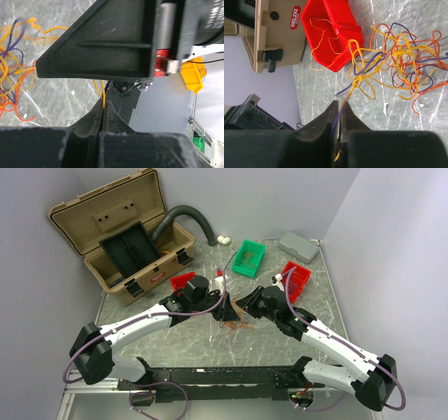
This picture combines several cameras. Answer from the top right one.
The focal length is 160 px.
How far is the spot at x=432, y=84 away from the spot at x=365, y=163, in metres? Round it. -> approximately 0.28 metres
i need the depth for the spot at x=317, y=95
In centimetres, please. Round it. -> approximately 60 centimetres
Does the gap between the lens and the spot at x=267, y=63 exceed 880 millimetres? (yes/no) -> no
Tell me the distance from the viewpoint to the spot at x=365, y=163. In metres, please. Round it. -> approximately 0.03 metres
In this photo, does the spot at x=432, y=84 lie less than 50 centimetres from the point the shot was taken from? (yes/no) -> yes
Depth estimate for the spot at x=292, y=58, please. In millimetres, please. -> approximately 617 millimetres
